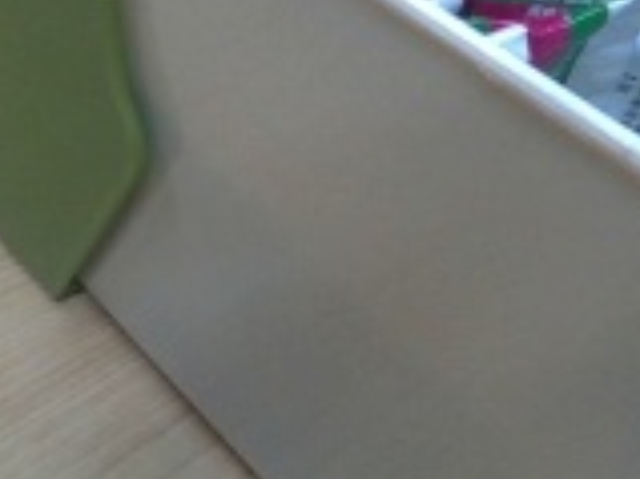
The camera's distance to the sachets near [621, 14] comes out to 17.7 centimeters.
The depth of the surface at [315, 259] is 11.5 centimeters.
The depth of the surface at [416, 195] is 9.5 centimeters.
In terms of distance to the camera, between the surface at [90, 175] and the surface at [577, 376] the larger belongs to the surface at [90, 175].
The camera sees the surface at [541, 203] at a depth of 8.4 centimeters.
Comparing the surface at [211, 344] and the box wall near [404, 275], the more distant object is the surface at [211, 344].
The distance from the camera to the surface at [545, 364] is 9.3 centimeters.
